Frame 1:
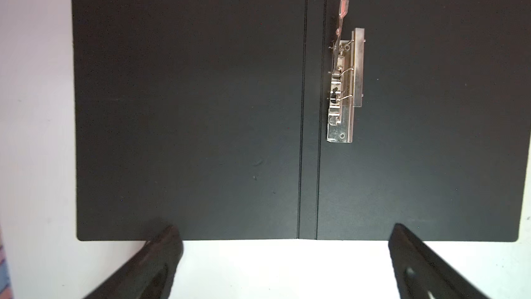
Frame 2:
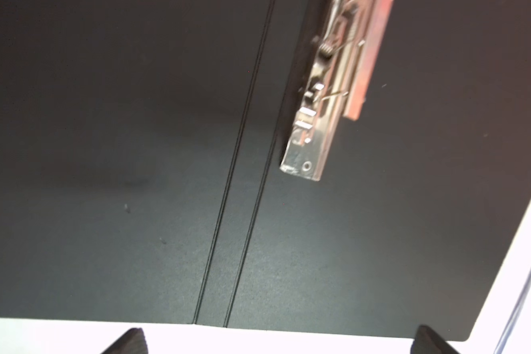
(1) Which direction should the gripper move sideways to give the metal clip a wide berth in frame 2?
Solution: Left.
